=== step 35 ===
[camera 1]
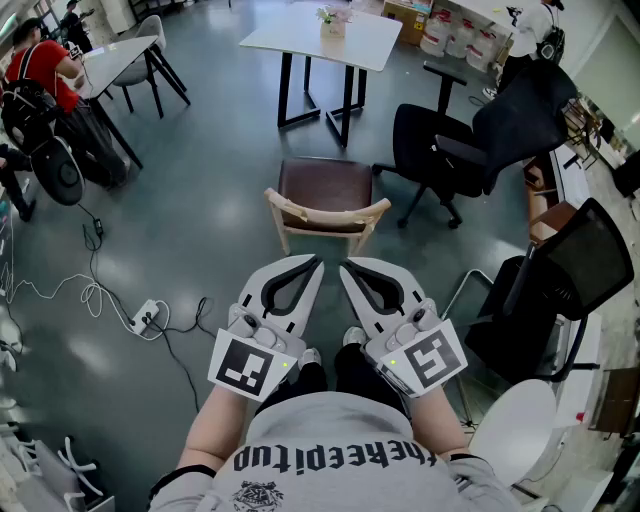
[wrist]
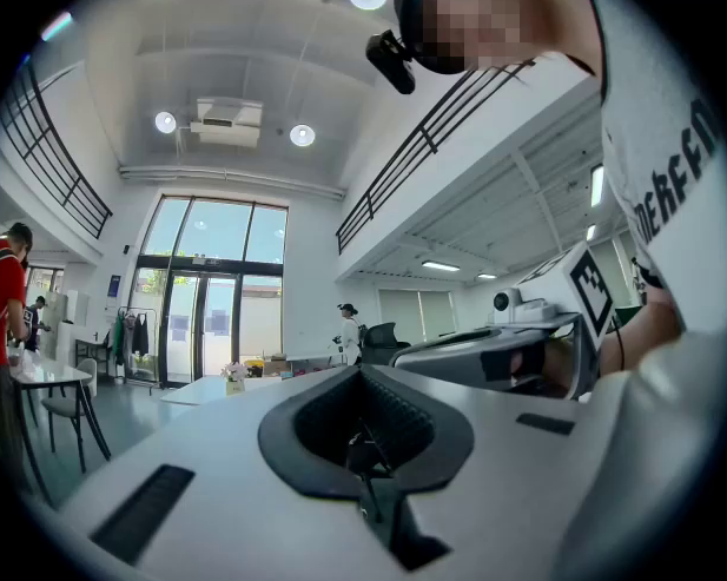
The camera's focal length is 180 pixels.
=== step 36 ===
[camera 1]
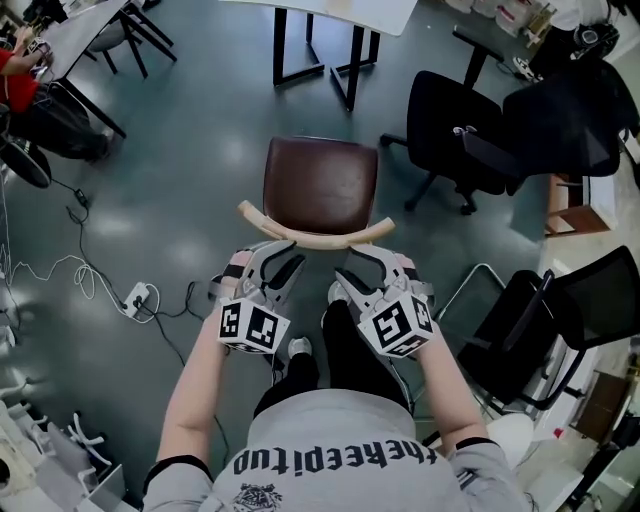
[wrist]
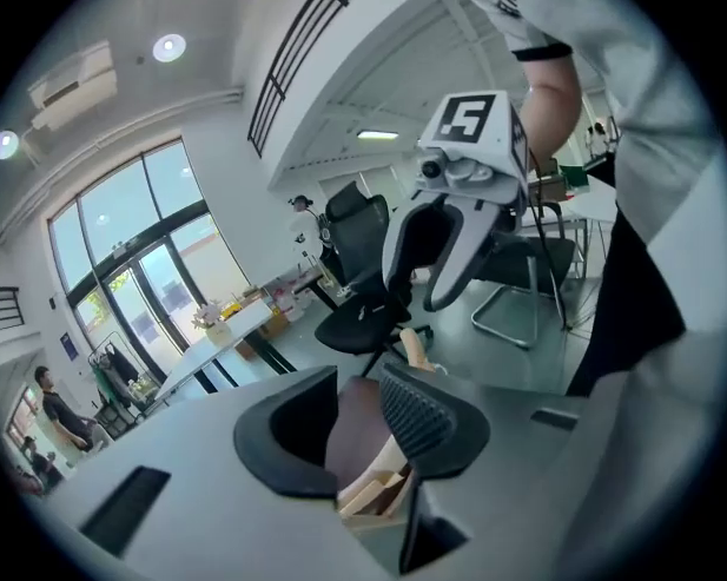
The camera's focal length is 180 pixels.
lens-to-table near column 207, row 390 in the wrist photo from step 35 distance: 2.7 feet
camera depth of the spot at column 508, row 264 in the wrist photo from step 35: 14.0 feet
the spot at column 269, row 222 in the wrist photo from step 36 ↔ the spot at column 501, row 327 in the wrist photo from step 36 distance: 12.1 feet
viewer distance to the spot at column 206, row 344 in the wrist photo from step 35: 8.9 feet
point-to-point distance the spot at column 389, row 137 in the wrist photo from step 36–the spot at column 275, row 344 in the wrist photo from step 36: 13.9 feet
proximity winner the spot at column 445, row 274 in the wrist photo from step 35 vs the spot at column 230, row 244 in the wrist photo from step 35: the spot at column 230, row 244 in the wrist photo from step 35
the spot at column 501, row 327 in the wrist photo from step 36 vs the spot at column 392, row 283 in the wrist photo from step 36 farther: the spot at column 501, row 327 in the wrist photo from step 36
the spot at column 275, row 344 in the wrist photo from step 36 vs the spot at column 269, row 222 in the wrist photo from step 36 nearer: the spot at column 275, row 344 in the wrist photo from step 36
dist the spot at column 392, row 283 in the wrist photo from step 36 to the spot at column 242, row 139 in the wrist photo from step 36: 14.6 feet
